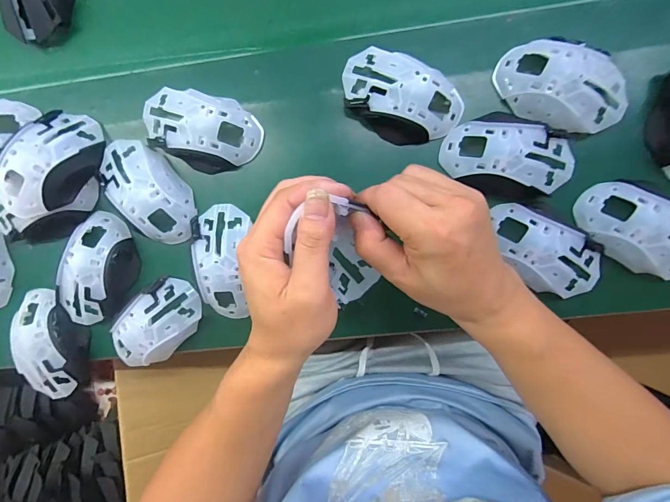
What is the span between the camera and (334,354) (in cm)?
49.4

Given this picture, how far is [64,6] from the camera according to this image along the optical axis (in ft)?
1.251

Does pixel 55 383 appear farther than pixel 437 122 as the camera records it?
Yes

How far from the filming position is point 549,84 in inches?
12.99

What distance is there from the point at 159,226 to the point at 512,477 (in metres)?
0.398

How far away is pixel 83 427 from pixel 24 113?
50.4 cm

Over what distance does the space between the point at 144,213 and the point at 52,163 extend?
0.308 ft

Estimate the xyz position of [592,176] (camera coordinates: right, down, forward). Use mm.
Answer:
(256, -74, 362)

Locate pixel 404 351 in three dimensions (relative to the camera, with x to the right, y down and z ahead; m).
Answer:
(0.090, 0.129, 0.468)

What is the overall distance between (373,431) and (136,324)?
0.255 meters

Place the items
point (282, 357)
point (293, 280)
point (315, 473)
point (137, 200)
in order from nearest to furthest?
point (293, 280)
point (282, 357)
point (315, 473)
point (137, 200)

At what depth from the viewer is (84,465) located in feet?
1.806

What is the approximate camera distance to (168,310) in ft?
1.215

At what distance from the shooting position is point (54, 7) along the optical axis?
0.373 metres

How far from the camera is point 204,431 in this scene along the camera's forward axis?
0.290 m

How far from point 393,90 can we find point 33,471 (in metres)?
0.736

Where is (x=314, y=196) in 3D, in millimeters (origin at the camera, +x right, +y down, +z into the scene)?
(-13, -34, 226)

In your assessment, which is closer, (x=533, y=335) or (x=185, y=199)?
(x=533, y=335)

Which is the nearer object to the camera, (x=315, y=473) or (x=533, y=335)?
(x=533, y=335)

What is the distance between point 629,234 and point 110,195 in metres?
0.493

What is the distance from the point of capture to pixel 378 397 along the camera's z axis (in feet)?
1.368

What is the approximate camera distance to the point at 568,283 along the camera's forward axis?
34.5 cm

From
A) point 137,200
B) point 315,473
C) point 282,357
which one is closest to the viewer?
point 282,357
